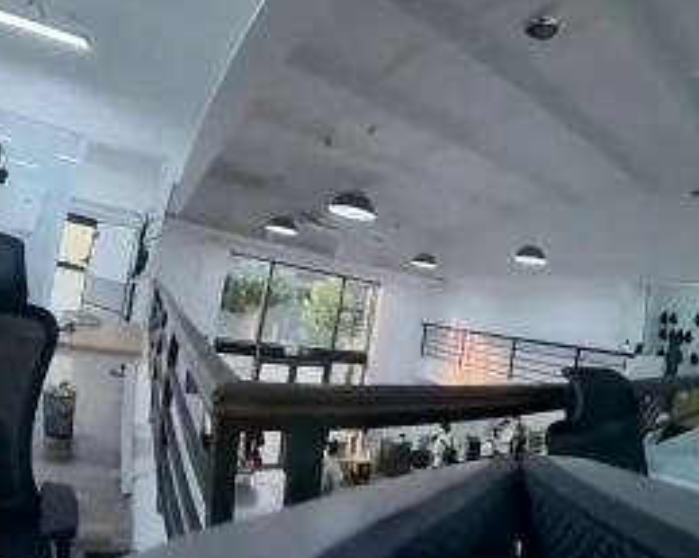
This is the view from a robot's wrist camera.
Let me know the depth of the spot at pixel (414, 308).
25.3 feet.

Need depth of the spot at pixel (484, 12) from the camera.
9.4 feet.

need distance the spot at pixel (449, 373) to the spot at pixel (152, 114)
18.7 feet.

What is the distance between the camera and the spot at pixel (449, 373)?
22.1 feet.

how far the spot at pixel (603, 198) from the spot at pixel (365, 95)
13.0 feet.

